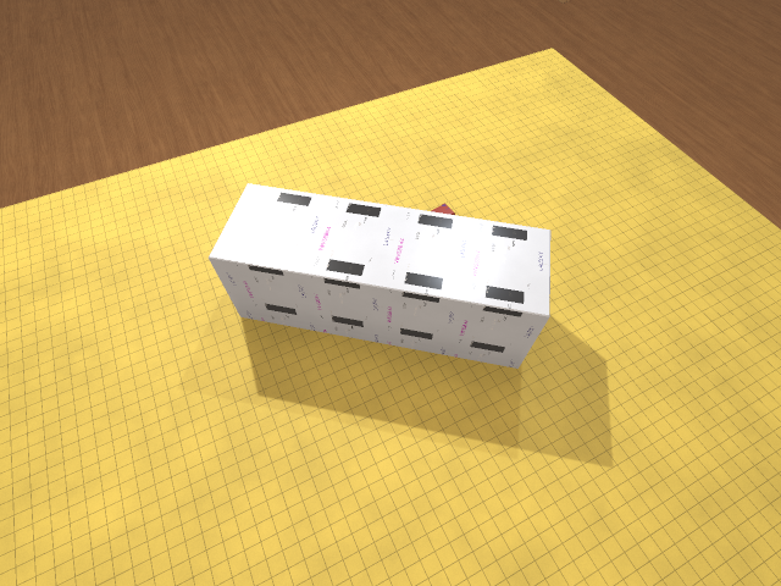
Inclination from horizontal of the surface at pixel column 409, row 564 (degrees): 0 deg
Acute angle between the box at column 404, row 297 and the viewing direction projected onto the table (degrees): 79 deg
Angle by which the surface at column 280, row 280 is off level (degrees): 90 deg
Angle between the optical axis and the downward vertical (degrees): 33 deg
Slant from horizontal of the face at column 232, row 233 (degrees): 0 deg
